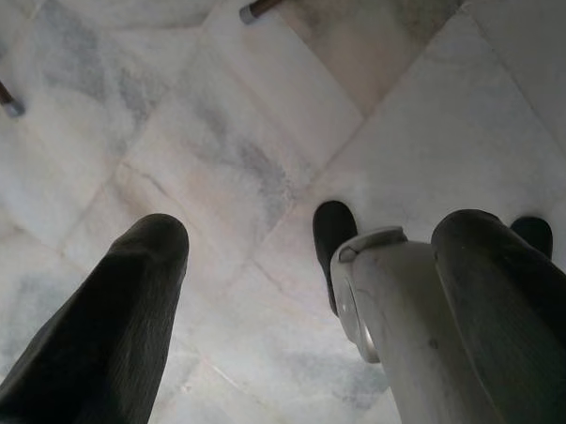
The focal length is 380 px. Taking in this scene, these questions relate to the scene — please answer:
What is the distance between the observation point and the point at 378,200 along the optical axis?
22.13 inches

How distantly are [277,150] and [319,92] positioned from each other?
104mm

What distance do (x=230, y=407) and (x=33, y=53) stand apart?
627mm

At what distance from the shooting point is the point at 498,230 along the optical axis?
0.280 feet

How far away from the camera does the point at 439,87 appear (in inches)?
21.33

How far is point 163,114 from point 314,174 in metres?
0.245

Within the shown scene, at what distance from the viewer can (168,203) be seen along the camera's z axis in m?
0.587

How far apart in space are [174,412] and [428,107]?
0.613 meters

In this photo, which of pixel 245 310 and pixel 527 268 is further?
pixel 245 310

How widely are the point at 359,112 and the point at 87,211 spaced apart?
0.441m

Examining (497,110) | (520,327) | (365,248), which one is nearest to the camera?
(520,327)

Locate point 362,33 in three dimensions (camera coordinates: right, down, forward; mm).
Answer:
(114, -256, 544)

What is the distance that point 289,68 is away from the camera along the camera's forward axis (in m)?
0.556

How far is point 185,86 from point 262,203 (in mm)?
208

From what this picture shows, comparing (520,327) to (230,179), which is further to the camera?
(230,179)

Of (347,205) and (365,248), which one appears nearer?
(365,248)

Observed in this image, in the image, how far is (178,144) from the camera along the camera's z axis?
0.579m

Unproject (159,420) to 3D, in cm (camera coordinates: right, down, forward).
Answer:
(-20.1, 33.8, 61.3)

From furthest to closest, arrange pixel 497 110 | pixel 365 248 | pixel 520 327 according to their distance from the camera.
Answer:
pixel 497 110
pixel 365 248
pixel 520 327

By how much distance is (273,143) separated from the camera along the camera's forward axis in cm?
57.0

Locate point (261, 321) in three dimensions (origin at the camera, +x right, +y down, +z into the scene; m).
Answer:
(-0.034, 0.170, 0.592)

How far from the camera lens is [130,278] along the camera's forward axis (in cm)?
7.0

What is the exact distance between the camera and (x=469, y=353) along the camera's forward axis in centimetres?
8.5
